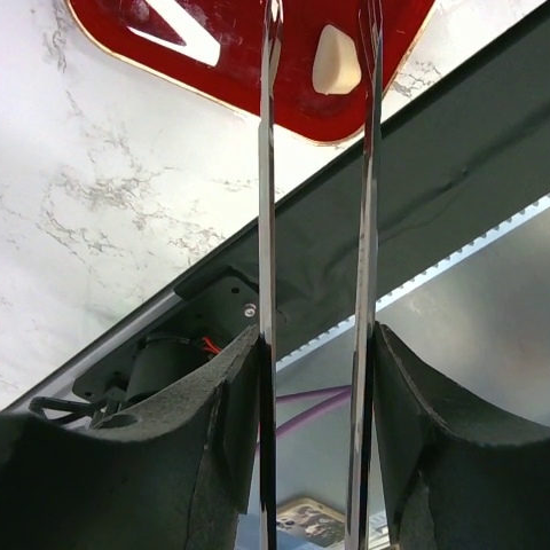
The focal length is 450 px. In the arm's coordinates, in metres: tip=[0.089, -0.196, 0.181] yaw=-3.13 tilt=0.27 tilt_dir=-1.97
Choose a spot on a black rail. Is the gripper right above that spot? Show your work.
Black rail: pixel (463, 150)
Spot straight below the gripper: (288, 146)
Error right in the picture: about 0.117 m
Error up in the picture: about -0.006 m
Picture right, in the arm's axes = (cos(yaw), sin(yaw)) = (cos(-3.13), sin(-3.13)) = (-1.000, -0.012)
Picture up, in the arm's axes = (-sin(yaw), cos(yaw)) = (0.012, -1.000)
Move = error right * picture right + error up * picture up = 0.117 * (-1.000, -0.012) + (-0.006) * (0.012, -1.000) = (-0.117, 0.005) m
Goal = tip + move = (0.089, -0.196) + (-0.117, 0.005) = (-0.028, -0.191) m
Length of the move = sqrt((-0.117)^2 + 0.005^2) = 0.117 m
Lined up (within 0.02 m)? 0.117 >= 0.02, so no
